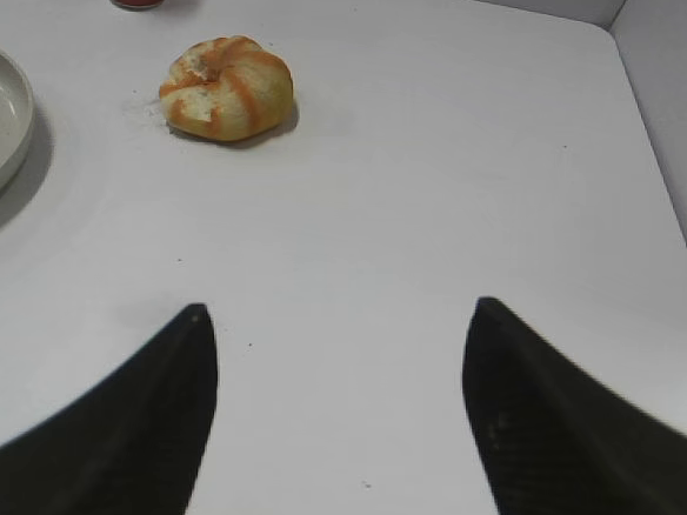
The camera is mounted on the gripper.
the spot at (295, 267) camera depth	15 in
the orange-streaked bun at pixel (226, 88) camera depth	16 in
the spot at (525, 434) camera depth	4 in
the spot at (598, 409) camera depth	3 in
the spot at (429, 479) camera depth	12 in
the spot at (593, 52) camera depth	23 in
